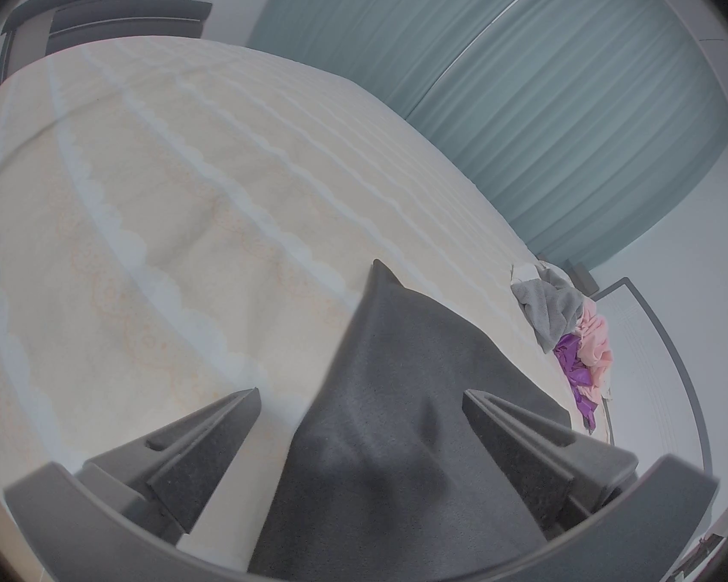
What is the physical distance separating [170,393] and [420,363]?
12.9cm

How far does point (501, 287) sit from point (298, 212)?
1.122 feet

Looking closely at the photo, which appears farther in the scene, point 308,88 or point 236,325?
point 308,88

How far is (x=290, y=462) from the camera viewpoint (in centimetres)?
7.7

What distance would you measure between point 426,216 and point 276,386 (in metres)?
0.281

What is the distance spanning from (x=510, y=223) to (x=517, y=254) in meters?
0.945

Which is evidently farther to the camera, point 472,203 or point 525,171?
point 525,171

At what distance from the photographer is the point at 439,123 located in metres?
1.145

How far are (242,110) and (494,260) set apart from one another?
1.564ft

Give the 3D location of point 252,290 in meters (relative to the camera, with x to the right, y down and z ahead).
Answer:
(-0.057, 0.000, 0.108)

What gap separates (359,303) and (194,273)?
0.318 ft

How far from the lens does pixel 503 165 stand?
1145mm

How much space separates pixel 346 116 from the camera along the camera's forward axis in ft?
1.229

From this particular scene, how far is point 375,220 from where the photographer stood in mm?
210

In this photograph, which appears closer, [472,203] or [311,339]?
[311,339]

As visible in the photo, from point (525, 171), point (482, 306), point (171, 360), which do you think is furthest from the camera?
point (525, 171)

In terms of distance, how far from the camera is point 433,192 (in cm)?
39.2

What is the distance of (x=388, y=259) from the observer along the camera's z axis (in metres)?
0.188

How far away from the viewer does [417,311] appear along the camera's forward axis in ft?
0.503

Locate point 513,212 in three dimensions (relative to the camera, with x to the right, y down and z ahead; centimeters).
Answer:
(101.4, -52.6, 128.7)

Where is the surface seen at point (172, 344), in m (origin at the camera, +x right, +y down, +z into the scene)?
(-0.079, 0.022, 0.073)

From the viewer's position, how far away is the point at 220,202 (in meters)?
0.121

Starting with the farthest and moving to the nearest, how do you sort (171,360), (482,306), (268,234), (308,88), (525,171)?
(525,171), (308,88), (482,306), (268,234), (171,360)
